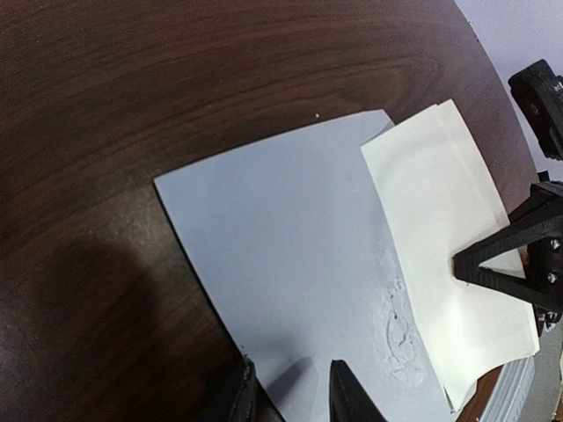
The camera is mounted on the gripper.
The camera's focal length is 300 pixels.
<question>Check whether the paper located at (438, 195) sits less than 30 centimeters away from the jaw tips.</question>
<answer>Yes</answer>
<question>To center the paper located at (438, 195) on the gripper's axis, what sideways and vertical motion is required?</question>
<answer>Right 8.0 centimeters, up 3.8 centimeters</answer>
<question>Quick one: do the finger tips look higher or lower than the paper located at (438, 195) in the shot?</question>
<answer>Lower</answer>
